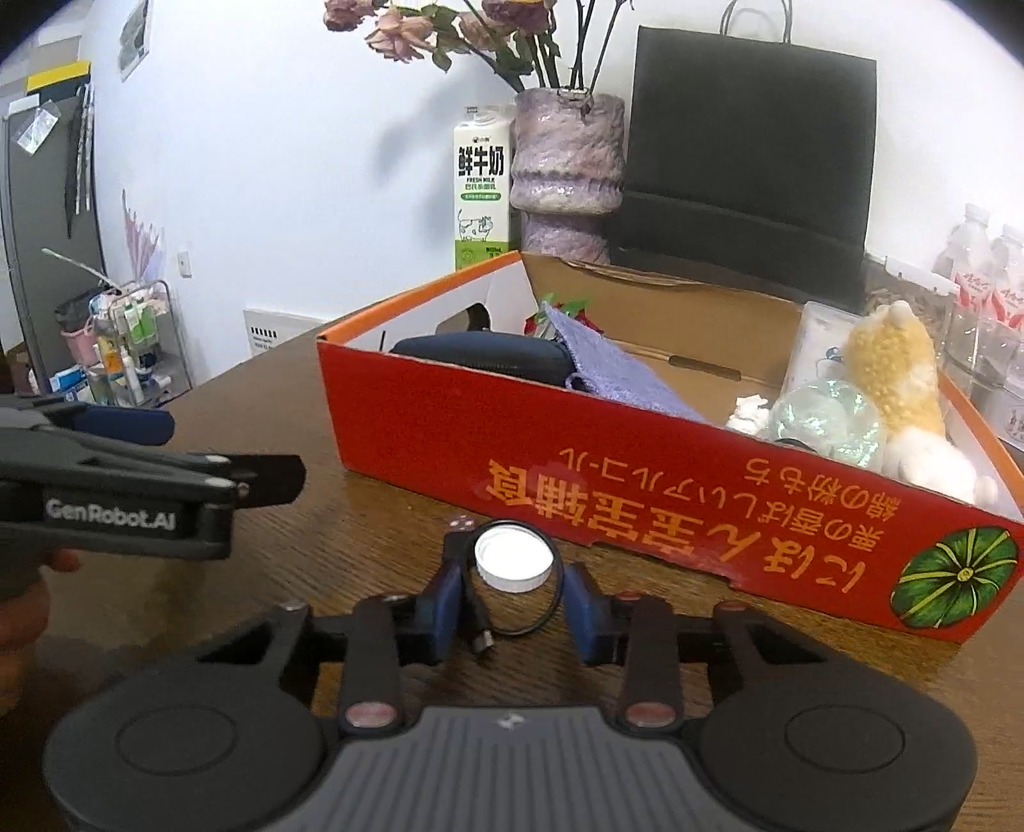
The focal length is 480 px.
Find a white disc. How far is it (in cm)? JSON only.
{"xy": [514, 562], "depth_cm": 17.7}
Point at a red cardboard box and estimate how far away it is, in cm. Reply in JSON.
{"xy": [576, 448], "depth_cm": 16.6}
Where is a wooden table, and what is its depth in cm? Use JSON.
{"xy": [288, 416], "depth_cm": 28.9}
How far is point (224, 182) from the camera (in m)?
0.889
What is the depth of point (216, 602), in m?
0.164
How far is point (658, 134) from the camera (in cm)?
38.5
